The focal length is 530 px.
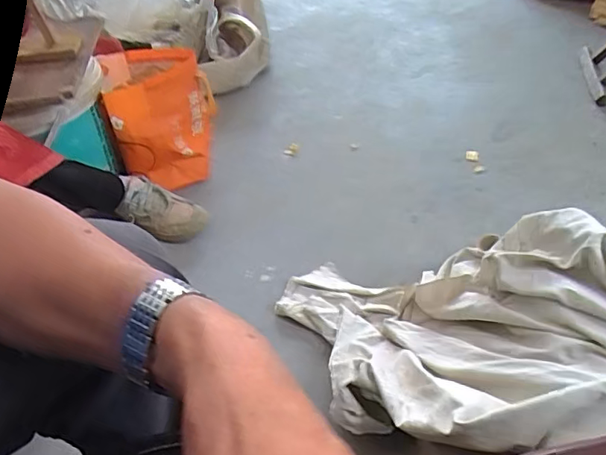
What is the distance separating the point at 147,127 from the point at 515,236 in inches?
28.44

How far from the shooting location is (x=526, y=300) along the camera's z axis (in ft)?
2.388

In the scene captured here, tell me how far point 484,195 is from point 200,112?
64.5cm

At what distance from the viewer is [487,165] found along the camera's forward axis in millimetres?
1230

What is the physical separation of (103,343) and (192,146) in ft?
3.011

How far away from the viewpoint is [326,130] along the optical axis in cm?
128.6

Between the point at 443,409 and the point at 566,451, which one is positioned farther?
the point at 443,409

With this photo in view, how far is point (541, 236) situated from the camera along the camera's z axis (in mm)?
755

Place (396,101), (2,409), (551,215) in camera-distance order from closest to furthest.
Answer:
(2,409) < (551,215) < (396,101)

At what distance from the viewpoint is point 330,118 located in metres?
1.315

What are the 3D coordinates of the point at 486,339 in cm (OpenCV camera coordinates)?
(26.1, 15.9, 75.7)

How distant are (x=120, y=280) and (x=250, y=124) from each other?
1.124m

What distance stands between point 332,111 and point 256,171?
285 mm

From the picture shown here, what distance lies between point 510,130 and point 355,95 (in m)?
0.405

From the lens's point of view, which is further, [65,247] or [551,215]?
[551,215]

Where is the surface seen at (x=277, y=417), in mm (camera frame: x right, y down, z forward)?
(-10, 75, 212)

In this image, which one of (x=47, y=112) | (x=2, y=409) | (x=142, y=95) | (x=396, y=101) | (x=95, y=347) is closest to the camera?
(x=95, y=347)

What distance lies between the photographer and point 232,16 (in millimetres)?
1374

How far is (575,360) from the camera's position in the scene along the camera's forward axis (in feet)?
2.164

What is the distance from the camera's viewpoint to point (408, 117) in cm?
134.9

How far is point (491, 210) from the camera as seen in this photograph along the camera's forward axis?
3.689 ft

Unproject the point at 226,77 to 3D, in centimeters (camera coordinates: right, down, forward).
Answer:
(-20.6, -40.3, 142.8)

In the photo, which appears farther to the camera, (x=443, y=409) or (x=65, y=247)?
(x=443, y=409)
